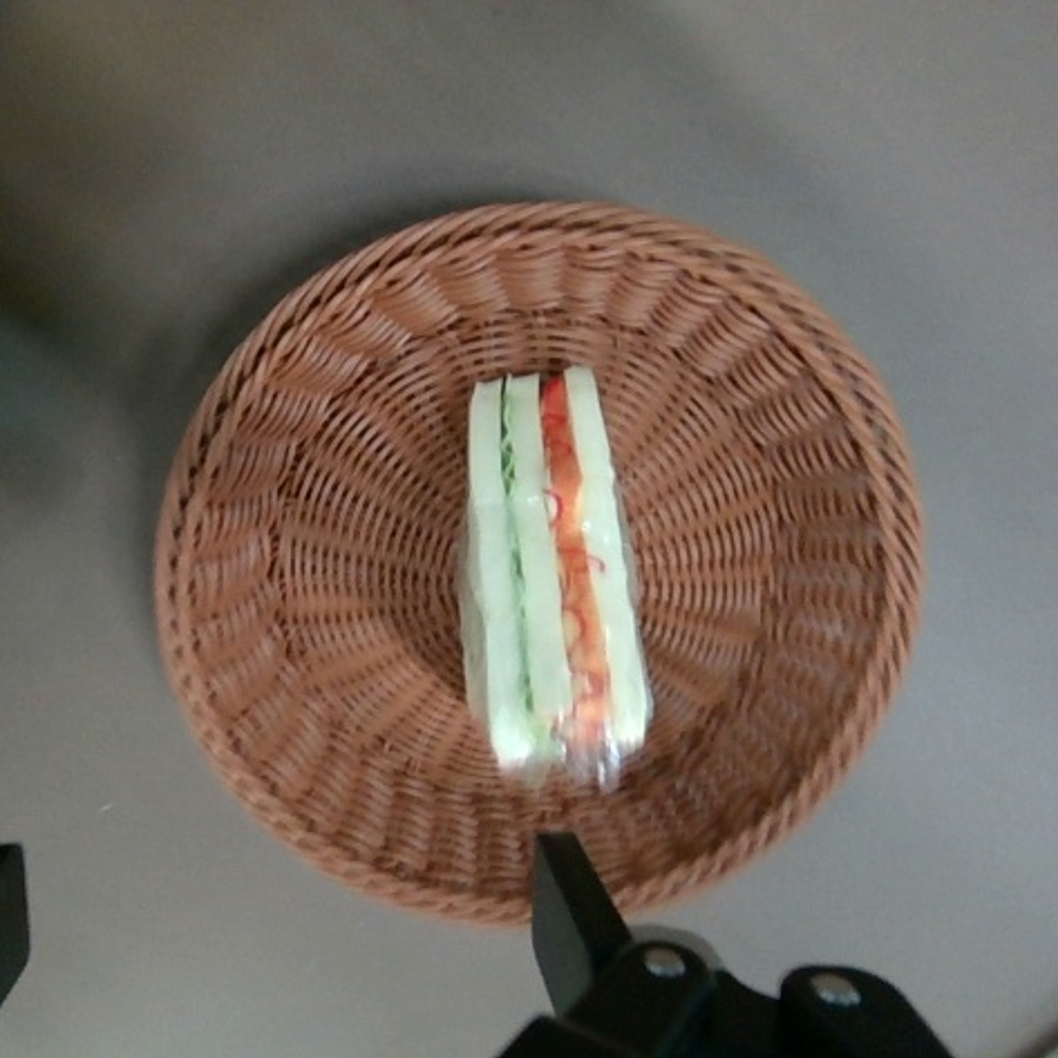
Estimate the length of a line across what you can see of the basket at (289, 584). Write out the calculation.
Physical span ~ 29.0 cm
Edge pixels: (158, 619), (917, 505)
Span in pixels = sqrt((917 - 158)**2 + (619 - 505)**2) = 768 px
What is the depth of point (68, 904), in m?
0.43
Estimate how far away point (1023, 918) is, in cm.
43.2
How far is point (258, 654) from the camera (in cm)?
37.0
